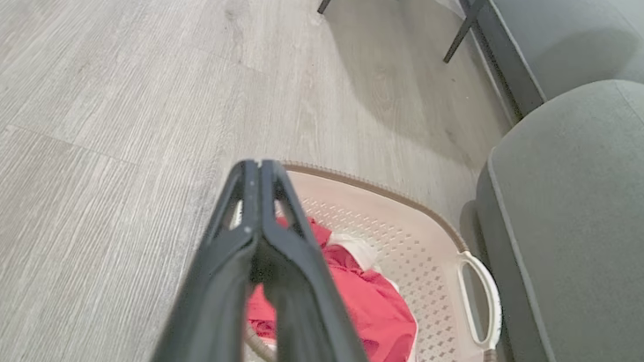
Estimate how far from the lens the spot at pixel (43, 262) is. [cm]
~46.9 centimeters
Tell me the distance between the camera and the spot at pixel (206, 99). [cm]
~72.8 centimeters
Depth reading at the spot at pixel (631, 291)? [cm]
~51.8 centimeters
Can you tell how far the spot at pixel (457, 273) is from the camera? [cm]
~56.7 centimeters
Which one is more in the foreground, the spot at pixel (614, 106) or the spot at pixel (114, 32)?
the spot at pixel (614, 106)
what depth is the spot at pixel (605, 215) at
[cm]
~56.6 centimeters
